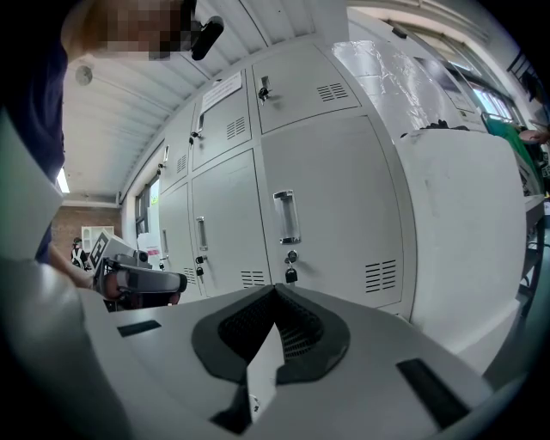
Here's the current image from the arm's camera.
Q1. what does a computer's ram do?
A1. it temporarily holds the data and programs the computer is using so they can be reached quickly.

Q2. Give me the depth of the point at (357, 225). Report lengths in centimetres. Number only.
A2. 21.4

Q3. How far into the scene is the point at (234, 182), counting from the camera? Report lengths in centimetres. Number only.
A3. 32.7

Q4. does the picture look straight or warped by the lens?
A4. warped, like a fisheye, with dark corners

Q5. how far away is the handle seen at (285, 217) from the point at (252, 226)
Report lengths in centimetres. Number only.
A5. 9.3

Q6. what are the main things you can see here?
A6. grey lockers, a gripper, a person and a white panel

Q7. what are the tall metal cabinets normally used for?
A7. storing belongings securely

